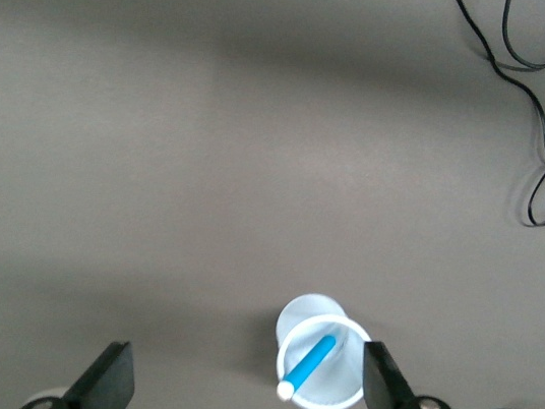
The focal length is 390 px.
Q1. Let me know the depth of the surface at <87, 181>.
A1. 0.436 meters

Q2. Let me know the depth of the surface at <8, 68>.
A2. 0.429 meters

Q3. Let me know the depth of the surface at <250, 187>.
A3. 0.443 meters

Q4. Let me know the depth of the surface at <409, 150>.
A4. 0.450 meters

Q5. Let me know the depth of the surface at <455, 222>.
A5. 0.454 meters

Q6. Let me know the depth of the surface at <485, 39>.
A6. 0.450 meters

